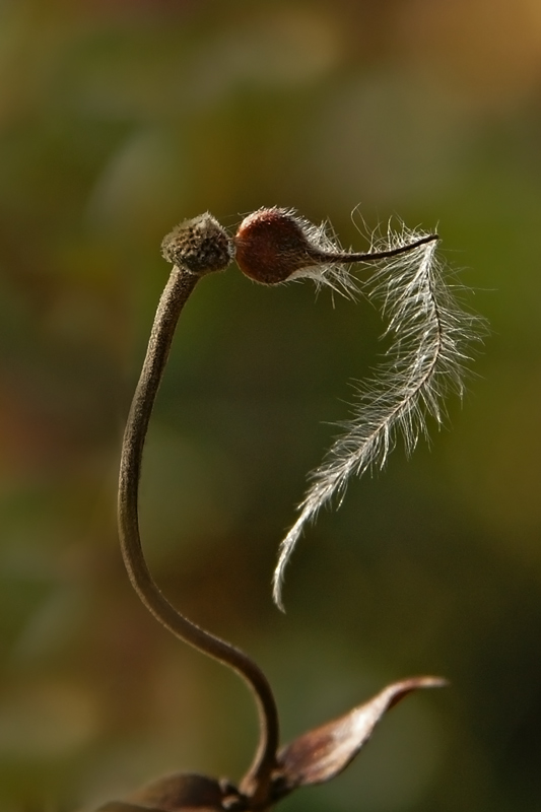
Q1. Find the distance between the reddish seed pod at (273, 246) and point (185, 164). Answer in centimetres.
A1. approx. 4.5cm

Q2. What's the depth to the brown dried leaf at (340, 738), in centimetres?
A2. approx. 8.6cm

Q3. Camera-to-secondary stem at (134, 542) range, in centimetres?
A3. approx. 7.3cm

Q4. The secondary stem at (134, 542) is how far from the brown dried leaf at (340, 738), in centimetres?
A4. approx. 2.5cm

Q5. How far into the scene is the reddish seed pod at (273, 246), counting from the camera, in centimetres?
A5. approx. 7.2cm

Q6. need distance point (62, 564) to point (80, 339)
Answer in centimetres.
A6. approx. 2.2cm

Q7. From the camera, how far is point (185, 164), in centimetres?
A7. approx. 11.4cm

